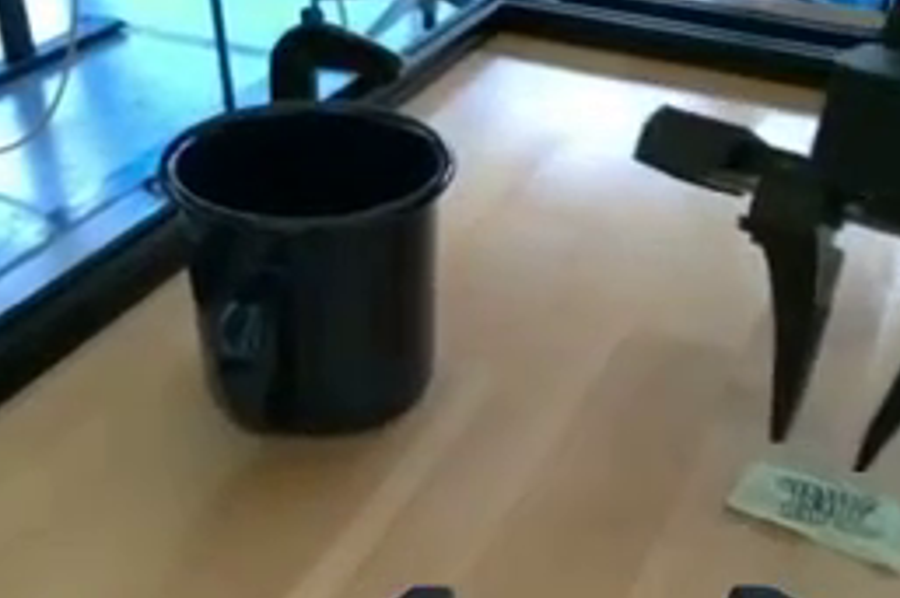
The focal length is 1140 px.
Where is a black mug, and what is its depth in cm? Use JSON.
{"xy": [306, 183], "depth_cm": 44.0}
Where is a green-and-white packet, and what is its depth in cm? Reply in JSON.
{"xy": [842, 515], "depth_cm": 38.8}
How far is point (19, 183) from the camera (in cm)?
239.4
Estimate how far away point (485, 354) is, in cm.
45.8
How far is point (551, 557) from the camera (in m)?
0.367
